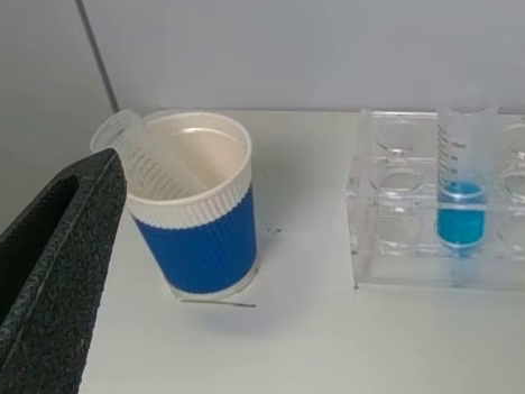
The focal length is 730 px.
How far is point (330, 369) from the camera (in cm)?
41.5
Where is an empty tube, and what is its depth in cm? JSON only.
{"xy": [135, 140], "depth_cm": 44.1}
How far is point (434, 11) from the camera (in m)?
0.517
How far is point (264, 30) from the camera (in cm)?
54.7
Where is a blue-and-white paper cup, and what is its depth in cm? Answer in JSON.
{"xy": [196, 212], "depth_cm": 39.6}
